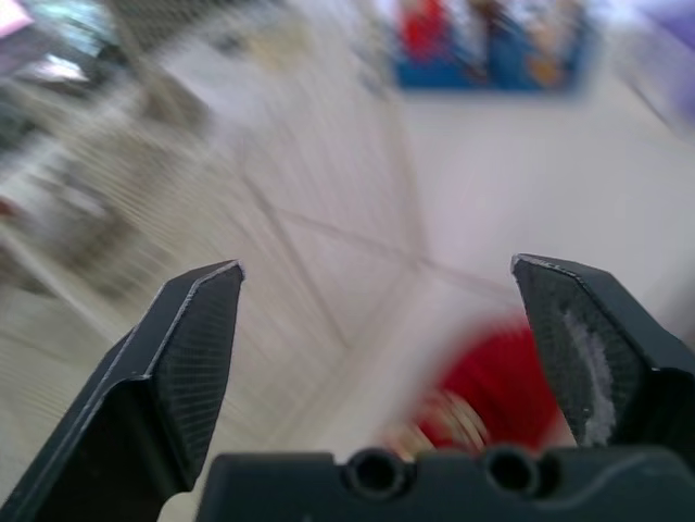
Prompt: Depth estimate for the red shoe at (495, 401), please.
Response: 8.8 in.

Prompt: Depth estimate for the point at (538, 59), please.
Response: 15.8 in.

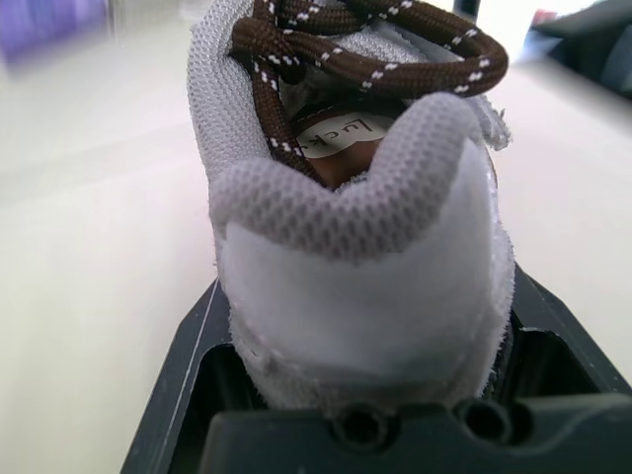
Prompt: Depth estimate for the point at (339, 24), please.
Response: 2.9 in.

Prompt: Depth estimate for the point at (252, 123), please.
Response: 2.7 in.

